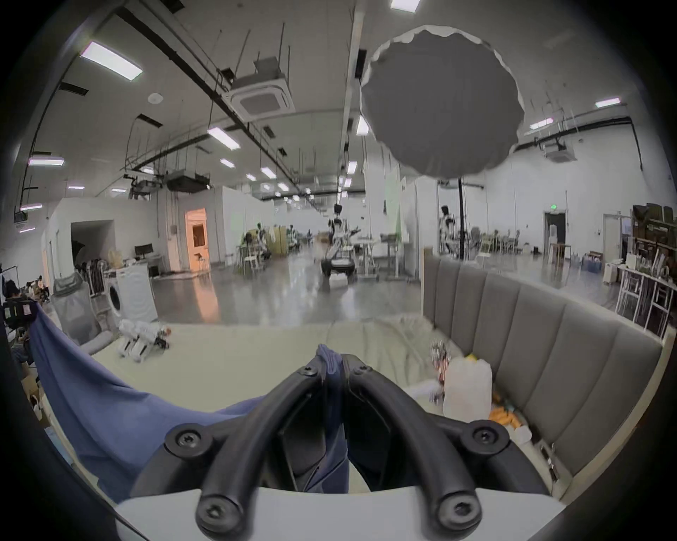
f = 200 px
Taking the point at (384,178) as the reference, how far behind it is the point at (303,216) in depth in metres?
1.77 meters.
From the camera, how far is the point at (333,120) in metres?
5.66 meters.
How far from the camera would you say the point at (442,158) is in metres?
0.87 meters.
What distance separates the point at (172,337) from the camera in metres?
0.88 meters.
